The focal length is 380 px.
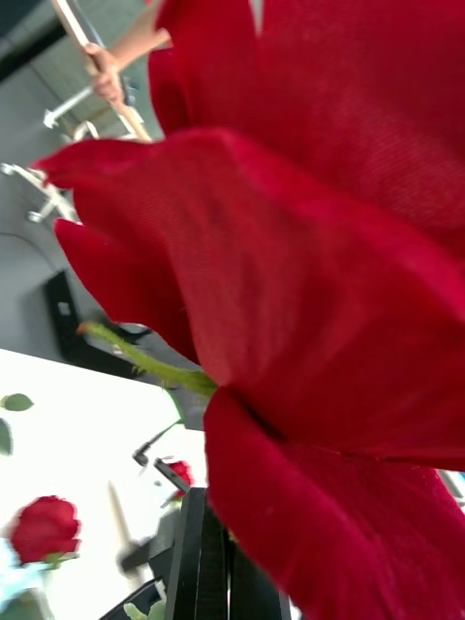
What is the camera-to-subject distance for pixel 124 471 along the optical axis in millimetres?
652

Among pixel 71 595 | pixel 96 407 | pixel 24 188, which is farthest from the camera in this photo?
pixel 24 188

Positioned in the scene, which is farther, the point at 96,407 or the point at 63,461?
the point at 96,407

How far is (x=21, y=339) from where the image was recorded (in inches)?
75.18

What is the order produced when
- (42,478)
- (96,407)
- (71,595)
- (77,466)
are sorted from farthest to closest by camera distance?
1. (96,407)
2. (77,466)
3. (42,478)
4. (71,595)

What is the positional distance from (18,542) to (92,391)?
0.355 meters

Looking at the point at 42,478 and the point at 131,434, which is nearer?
the point at 42,478

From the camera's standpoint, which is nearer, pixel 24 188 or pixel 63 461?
pixel 63 461

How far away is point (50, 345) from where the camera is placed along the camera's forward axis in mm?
2118

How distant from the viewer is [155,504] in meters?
0.692

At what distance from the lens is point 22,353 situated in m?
1.861

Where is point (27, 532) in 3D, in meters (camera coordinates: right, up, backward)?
(-0.213, -0.233, -0.394)

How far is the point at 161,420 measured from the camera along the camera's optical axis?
3.115 feet

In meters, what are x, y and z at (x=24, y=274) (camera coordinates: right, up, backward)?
(-1.234, 0.214, -2.266)

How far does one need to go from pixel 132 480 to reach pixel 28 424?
0.213 meters

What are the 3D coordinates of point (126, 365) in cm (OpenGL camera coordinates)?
(-68.7, -36.7, -251.0)

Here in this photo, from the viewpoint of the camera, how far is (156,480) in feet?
2.424

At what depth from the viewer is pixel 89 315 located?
90.87 inches

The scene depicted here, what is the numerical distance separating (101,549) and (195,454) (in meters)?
0.323

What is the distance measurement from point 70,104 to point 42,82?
1.452ft

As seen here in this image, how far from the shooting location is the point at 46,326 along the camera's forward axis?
2.175 m

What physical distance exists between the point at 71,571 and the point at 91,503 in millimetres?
104

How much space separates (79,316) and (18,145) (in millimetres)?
1932
